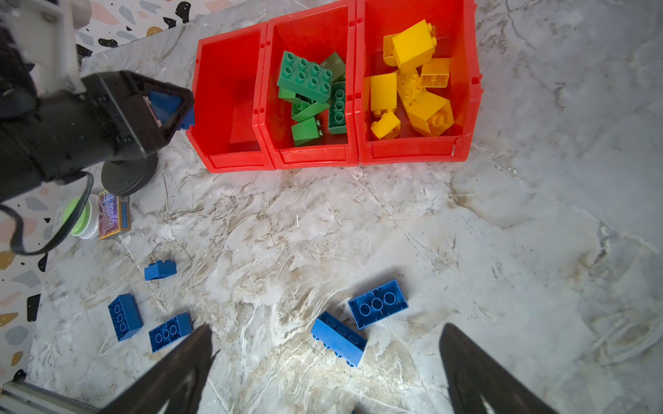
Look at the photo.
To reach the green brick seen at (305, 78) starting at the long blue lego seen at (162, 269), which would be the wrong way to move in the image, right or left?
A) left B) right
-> A) left
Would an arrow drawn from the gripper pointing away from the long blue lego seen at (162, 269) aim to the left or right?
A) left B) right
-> B) right
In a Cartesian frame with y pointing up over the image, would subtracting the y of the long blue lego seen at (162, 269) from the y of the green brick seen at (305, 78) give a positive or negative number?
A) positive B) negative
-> A) positive
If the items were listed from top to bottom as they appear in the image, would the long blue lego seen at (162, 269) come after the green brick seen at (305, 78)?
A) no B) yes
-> B) yes
